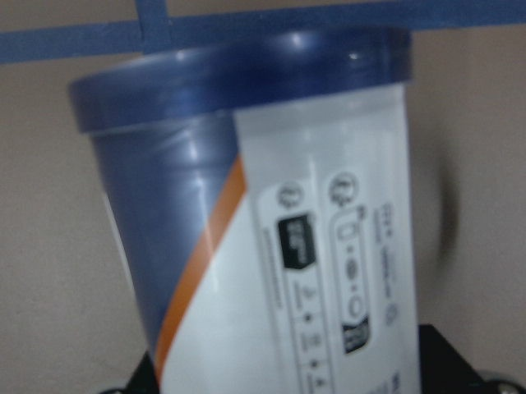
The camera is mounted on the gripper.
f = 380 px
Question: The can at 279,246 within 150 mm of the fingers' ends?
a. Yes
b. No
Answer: a.

